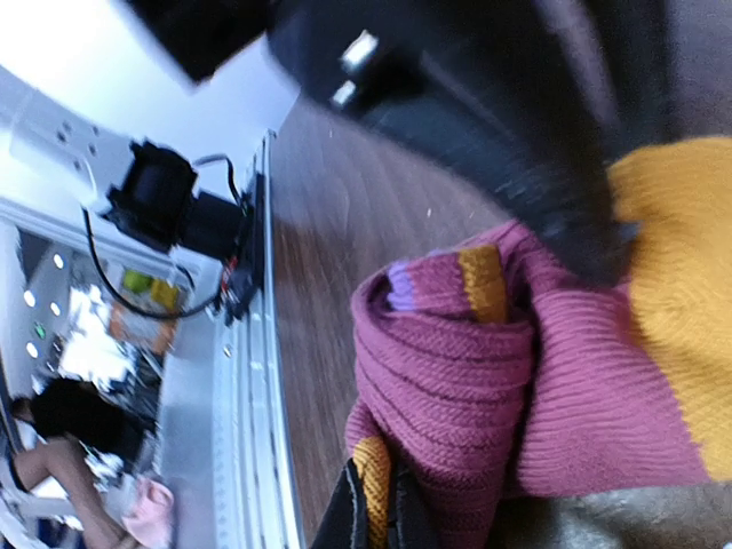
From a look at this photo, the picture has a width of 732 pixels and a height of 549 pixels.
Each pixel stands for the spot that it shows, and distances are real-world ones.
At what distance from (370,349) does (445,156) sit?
0.044 m

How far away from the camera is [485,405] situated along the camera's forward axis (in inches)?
2.74

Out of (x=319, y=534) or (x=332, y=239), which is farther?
(x=332, y=239)

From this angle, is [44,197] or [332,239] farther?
[44,197]

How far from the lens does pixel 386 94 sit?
0.215ft

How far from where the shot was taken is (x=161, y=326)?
0.710 meters

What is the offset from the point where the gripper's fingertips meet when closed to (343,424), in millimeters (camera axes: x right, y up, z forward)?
(-13, -9, 61)

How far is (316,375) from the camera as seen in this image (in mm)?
185

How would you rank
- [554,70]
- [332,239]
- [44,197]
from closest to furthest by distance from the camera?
[554,70], [332,239], [44,197]

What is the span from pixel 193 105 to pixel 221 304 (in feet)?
1.007

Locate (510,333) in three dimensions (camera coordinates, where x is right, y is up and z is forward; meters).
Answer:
(0.027, -0.012, 0.071)

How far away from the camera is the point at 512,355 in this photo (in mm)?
70

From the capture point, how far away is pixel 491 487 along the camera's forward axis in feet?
0.237

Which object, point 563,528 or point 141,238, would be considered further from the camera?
point 141,238

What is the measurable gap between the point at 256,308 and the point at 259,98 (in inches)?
13.44

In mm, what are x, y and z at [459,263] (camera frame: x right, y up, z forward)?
(17, 2, 73)

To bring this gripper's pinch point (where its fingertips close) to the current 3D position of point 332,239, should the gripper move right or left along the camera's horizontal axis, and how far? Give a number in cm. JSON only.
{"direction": "left", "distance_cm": 2.4}

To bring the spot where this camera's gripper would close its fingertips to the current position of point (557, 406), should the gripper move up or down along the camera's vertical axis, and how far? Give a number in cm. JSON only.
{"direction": "up", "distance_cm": 2.8}

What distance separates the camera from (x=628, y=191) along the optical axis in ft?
0.243

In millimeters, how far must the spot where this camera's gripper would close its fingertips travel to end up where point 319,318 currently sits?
116

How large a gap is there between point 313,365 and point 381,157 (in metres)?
0.114

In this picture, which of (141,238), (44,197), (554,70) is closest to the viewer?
(554,70)

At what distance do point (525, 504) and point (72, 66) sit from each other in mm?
663

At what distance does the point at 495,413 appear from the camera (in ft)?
0.228

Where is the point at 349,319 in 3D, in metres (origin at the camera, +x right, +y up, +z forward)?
(-0.010, -0.022, 0.176)

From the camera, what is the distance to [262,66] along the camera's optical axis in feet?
1.506

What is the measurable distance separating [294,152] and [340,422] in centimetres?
27.4
